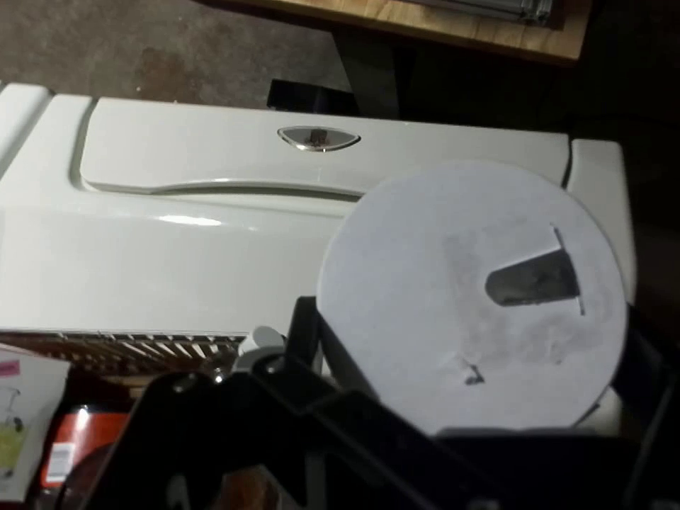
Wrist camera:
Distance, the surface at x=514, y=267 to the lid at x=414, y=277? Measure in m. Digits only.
0.028

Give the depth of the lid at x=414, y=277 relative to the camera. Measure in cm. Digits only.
14.8

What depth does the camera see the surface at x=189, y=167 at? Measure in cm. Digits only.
58.3

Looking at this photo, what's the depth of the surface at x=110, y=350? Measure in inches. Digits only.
17.8

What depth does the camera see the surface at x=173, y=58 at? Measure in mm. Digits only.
1597

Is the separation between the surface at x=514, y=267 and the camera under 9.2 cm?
no

